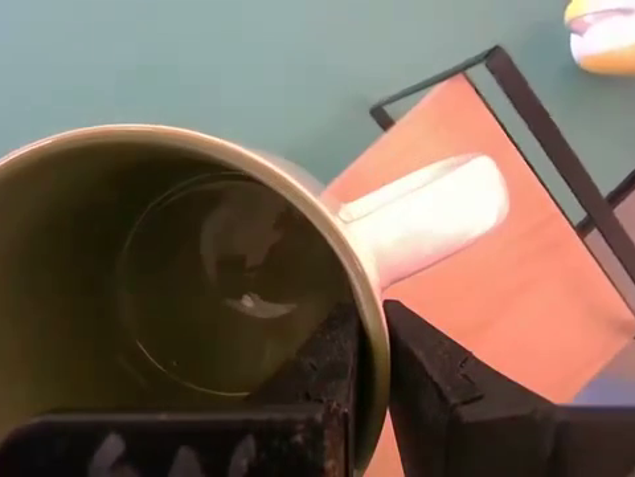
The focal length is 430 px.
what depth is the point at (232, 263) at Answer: 145 mm.
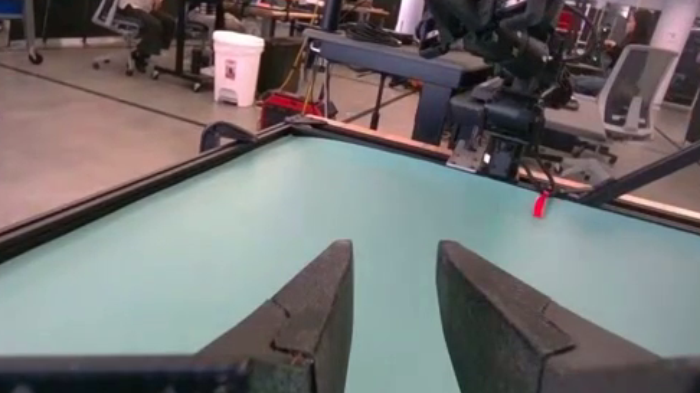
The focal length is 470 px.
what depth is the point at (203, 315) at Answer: 363 mm.
